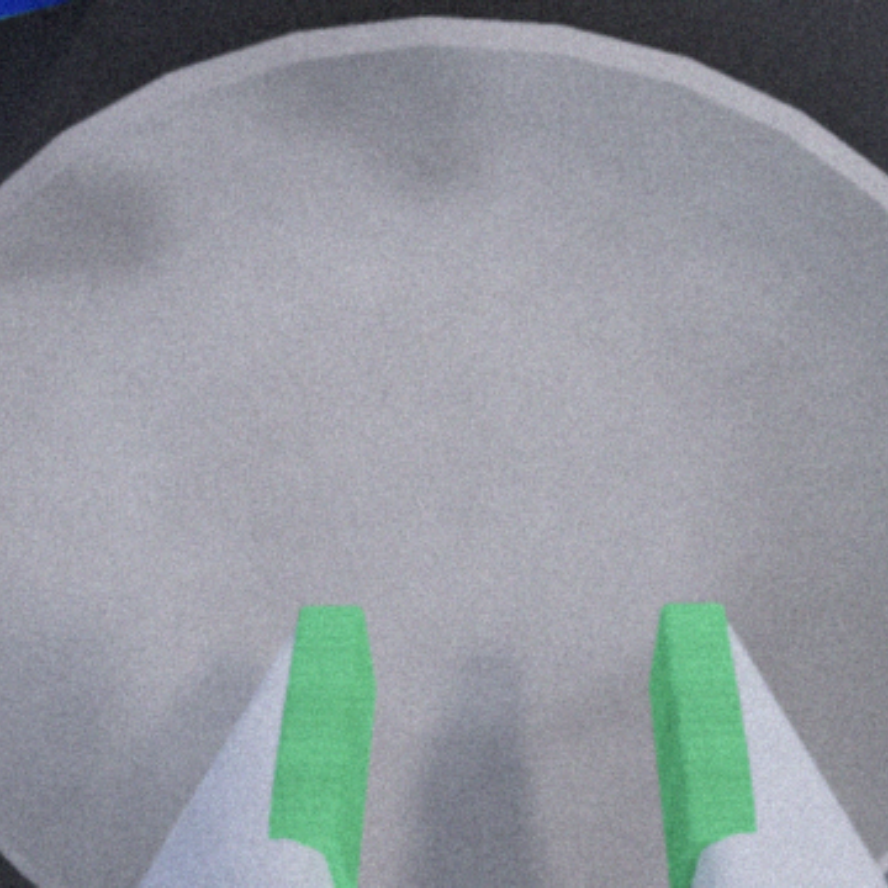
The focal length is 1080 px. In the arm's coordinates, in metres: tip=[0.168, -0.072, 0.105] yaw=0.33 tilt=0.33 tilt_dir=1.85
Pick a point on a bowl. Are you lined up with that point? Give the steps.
Bowl: at (445, 447)
Going straight down, the gripper lands at: (507, 462)
Offset right in the picture: about -0.011 m
Offset up in the picture: about 0.003 m
Picture right, in the arm's axes = (cos(yaw), sin(yaw)) = (cos(0.33), sin(0.33)) = (0.946, 0.324)
Picture up, in the arm's axes = (-sin(yaw), cos(yaw)) = (-0.324, 0.946)
Move = offset right * picture right + offset up * picture up = -0.011 * (0.946, 0.324) + 0.003 * (-0.324, 0.946) = (-0.011, -0.001) m
Goal = tip + move = (0.168, -0.072) + (-0.011, -0.001) = (0.157, -0.073) m
Length of the move = sqrt((-0.011)^2 + (-0.001)^2) = 0.011 m
Lined up (within 0.02 m)? 0.011 < 0.02, so yes
